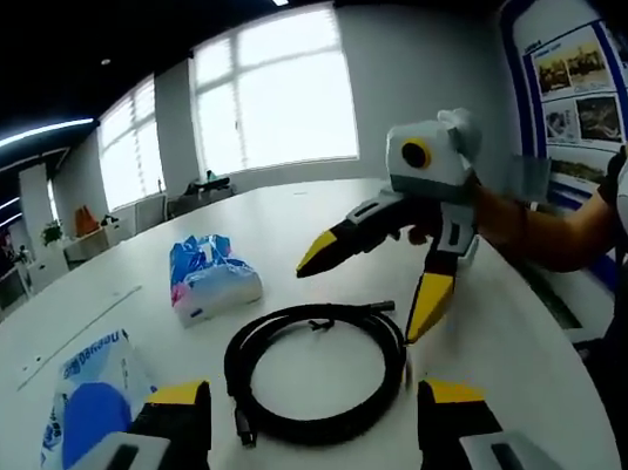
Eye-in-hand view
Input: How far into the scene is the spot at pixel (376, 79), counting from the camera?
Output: 1.725 m.
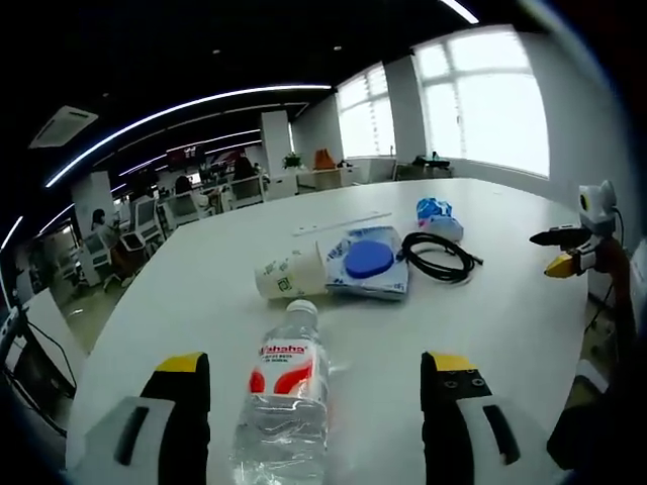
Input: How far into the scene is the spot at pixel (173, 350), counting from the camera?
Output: 0.208 m.
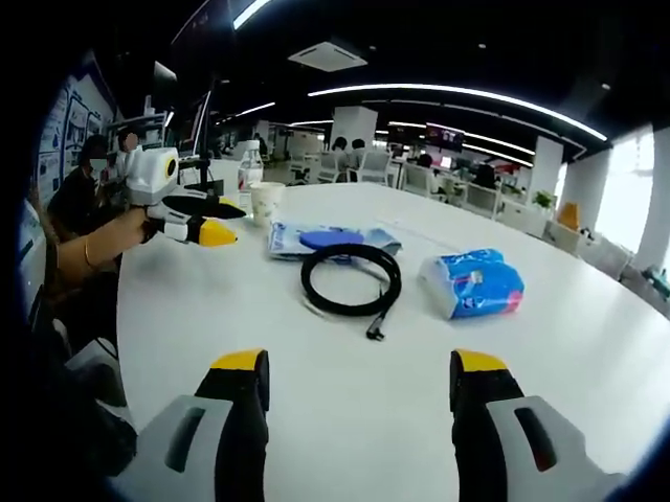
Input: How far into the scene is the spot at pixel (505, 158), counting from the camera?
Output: 4.081 m.
